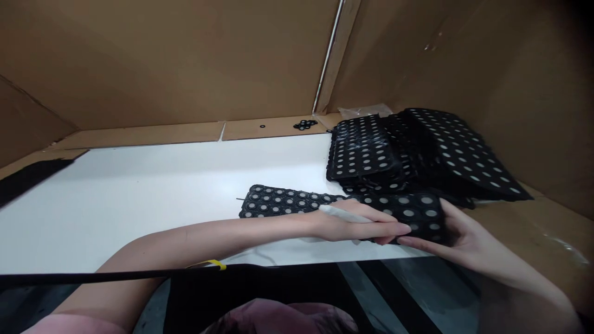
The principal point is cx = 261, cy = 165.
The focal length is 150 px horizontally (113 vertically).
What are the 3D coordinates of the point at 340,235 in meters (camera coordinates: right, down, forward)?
(0.095, 0.112, 0.174)

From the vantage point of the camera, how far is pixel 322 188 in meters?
0.297

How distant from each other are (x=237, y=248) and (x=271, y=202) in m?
0.116

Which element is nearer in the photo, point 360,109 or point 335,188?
point 335,188

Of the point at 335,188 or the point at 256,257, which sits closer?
the point at 256,257

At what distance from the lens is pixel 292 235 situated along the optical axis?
0.183 meters

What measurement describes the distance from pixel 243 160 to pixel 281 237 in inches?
9.31

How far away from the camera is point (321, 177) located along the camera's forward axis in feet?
1.052

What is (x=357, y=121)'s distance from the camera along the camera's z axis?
407 mm

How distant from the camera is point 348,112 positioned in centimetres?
53.5

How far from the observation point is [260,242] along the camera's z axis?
7.28 inches

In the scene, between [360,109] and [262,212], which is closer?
[262,212]

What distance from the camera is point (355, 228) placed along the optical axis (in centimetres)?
17.1

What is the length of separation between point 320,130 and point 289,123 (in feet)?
0.362

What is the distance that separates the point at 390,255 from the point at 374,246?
2.0cm

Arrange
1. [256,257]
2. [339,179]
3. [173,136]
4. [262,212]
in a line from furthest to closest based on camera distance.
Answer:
[173,136]
[339,179]
[262,212]
[256,257]

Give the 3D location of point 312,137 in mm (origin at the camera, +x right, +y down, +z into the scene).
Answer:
(150, -111, 431)

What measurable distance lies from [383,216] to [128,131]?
0.737 m

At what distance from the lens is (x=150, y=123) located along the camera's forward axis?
0.522m

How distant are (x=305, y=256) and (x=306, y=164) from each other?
23.3 centimetres

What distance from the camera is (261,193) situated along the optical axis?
294 mm

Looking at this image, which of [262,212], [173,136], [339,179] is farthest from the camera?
[173,136]

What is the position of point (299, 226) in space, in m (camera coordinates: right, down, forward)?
(0.048, 0.101, 0.183)
